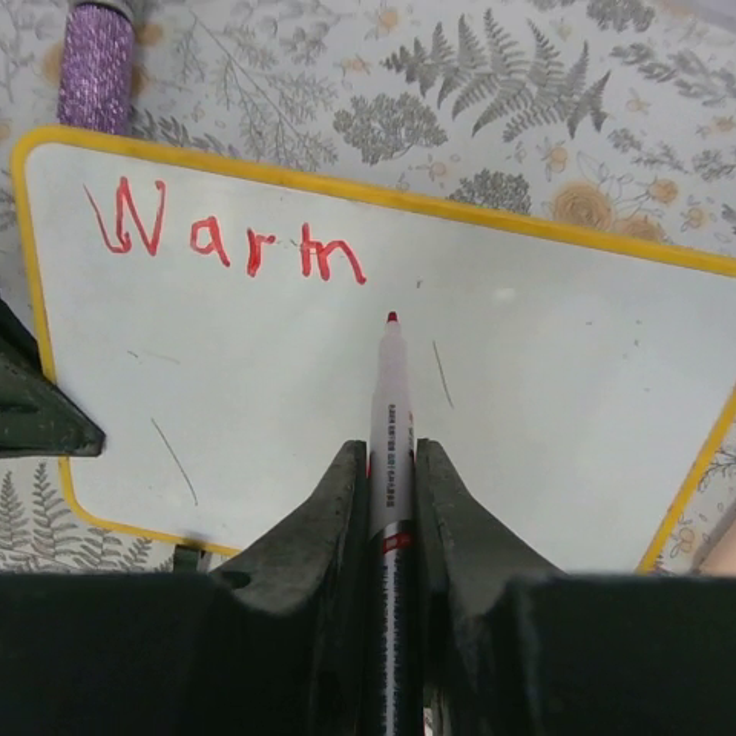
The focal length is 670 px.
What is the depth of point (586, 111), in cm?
44.9
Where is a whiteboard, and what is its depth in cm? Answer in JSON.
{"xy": [591, 348], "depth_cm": 26.1}
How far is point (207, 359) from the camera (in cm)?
28.8
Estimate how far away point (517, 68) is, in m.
0.46
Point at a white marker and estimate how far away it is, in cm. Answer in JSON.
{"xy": [396, 560], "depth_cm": 10.6}
